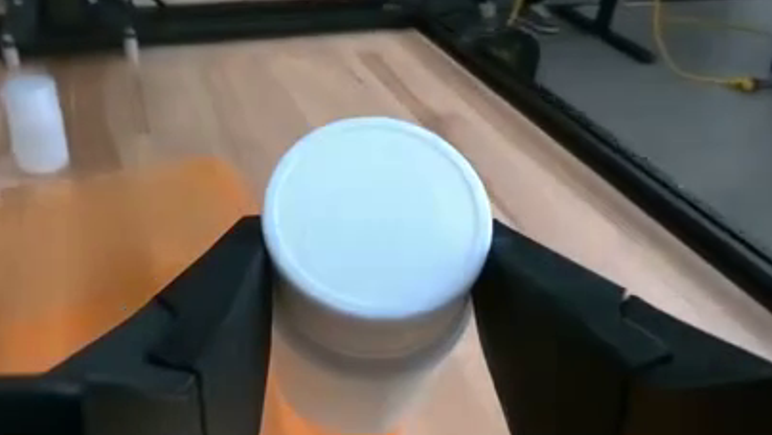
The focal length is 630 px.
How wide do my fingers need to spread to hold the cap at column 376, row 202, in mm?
34 mm
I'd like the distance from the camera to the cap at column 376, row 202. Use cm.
9.3 cm
